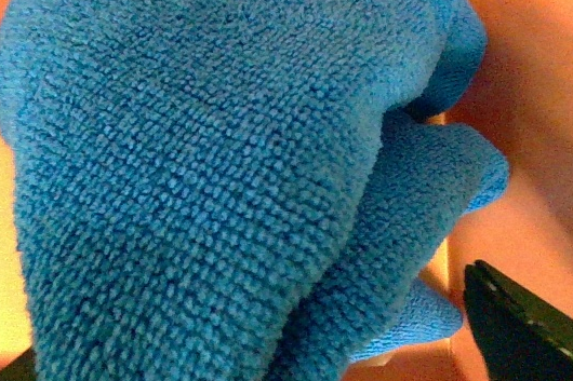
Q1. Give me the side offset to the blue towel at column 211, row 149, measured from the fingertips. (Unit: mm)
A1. Left: 16 mm.

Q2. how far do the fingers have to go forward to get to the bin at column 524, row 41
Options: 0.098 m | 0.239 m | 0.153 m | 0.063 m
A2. 0.063 m

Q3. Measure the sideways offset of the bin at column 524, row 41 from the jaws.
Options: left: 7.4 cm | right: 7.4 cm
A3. right: 7.4 cm

